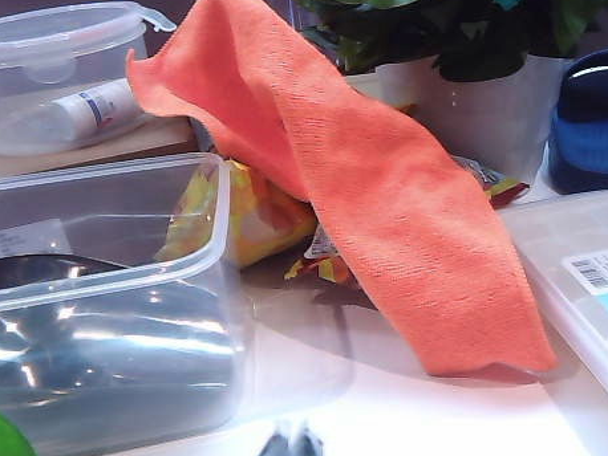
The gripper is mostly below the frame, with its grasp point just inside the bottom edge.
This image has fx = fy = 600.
please estimate depth for the orange towel located at 410,220
roughly 33.0 cm
which way to nudge the arm for the orange towel located at 410,220, left or right
right
